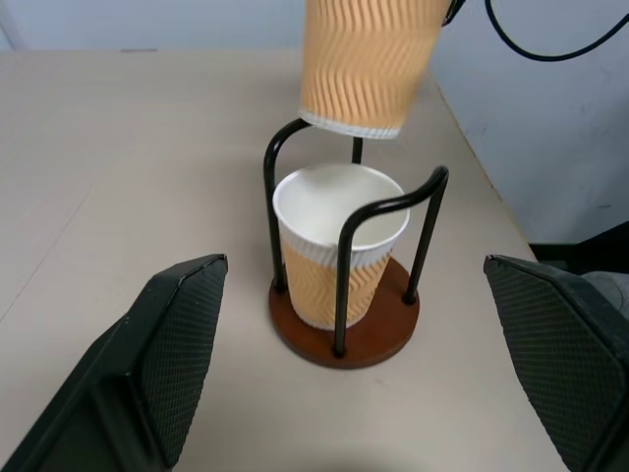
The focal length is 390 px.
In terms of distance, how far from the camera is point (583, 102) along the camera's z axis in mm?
818

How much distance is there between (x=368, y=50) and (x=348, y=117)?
0.030m

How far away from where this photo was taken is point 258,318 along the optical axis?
0.269 meters

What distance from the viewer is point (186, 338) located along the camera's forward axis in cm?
7.6

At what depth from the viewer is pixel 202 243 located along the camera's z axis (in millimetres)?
320

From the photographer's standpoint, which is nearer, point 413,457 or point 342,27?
point 342,27

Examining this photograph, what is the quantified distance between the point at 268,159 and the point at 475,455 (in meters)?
0.194

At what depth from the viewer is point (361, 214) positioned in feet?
0.544

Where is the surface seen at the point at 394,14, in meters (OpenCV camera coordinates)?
(0.031, -0.090, 0.155)

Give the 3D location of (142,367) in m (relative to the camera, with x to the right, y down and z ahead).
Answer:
(-0.027, 0.020, 0.060)

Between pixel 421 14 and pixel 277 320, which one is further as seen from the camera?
pixel 277 320

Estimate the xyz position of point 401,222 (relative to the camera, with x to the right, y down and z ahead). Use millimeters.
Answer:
(44, -7, 200)

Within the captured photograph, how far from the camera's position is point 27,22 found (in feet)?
2.255

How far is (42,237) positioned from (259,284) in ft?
0.648

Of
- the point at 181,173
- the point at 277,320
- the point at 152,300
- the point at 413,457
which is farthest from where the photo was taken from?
the point at 181,173

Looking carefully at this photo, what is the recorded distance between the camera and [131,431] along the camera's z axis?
0.201 feet

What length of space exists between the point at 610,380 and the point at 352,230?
11.6cm

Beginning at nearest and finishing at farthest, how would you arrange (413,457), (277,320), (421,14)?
(421,14), (413,457), (277,320)

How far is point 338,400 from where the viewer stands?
0.230m

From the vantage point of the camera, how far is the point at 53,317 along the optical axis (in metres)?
0.271

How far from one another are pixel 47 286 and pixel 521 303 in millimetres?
321

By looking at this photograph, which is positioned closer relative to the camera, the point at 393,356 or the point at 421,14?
the point at 421,14

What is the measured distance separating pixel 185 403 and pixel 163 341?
0.017 meters
